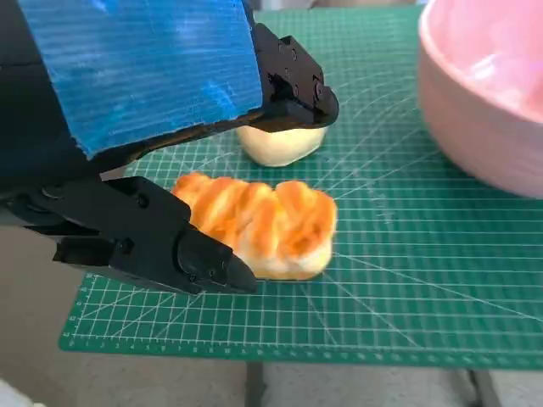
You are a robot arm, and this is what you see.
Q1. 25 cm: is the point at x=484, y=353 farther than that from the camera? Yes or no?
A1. no

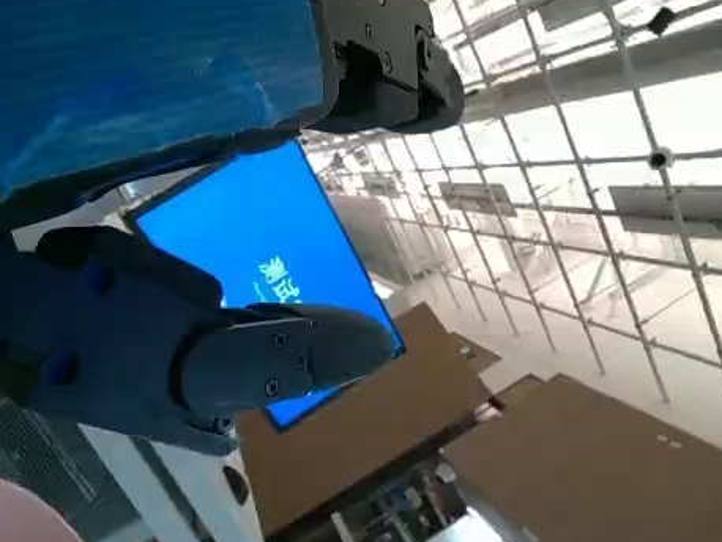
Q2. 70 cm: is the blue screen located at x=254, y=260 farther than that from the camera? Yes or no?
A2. yes

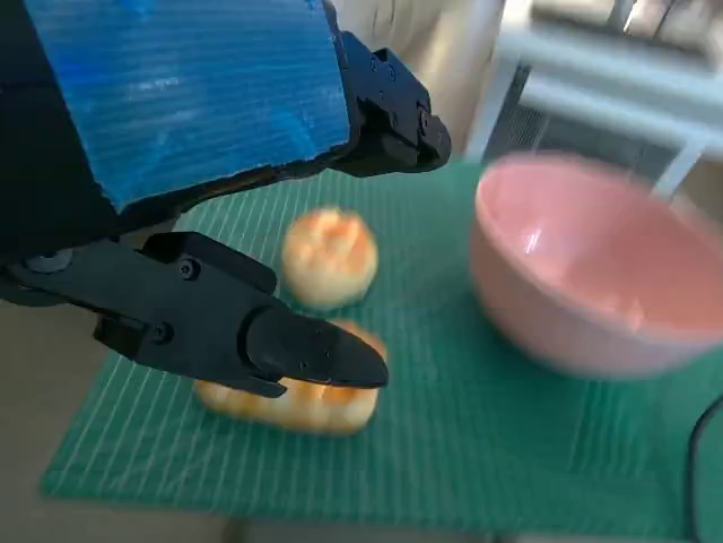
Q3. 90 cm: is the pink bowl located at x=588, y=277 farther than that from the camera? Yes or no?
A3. no

